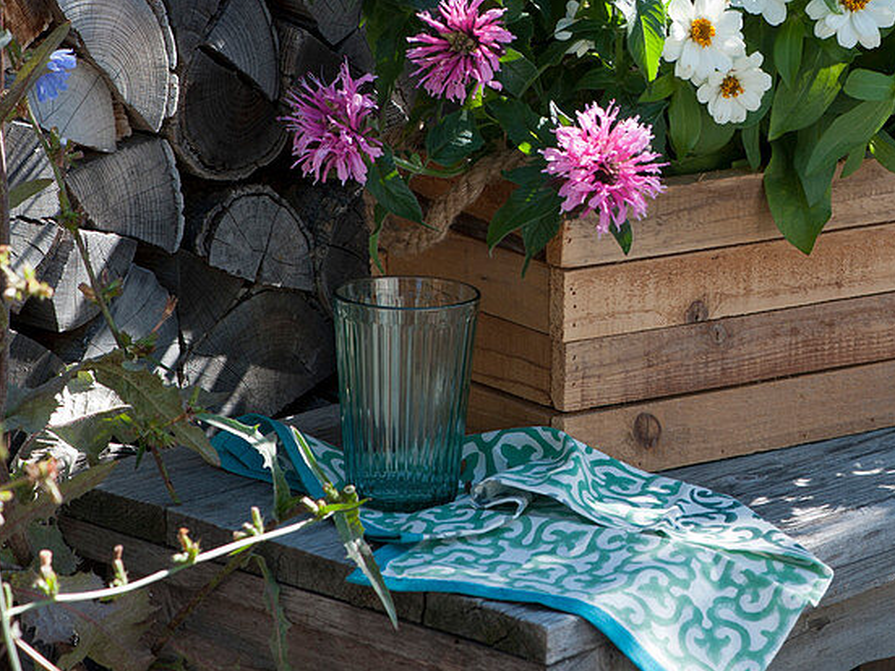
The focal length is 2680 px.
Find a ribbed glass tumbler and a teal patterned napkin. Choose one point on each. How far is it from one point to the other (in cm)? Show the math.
Ribbed glass tumbler: pixel (404, 386), depth ≈ 127.0 cm
Teal patterned napkin: pixel (592, 551), depth ≈ 124.3 cm
Difference across the image ≈ 11.8 cm
Depth difference = 127.0 - 124.3 = 2.7 cm
Straight-line distance = sqrt(difference across the image^2 + depth difference^2) = sqrt(11.8^2 + 2.7^2) = 12.1 cm
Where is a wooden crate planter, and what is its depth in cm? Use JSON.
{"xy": [856, 299], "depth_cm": 141.4}
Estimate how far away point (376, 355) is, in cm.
127.1
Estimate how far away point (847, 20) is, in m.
1.33
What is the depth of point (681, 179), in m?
1.35
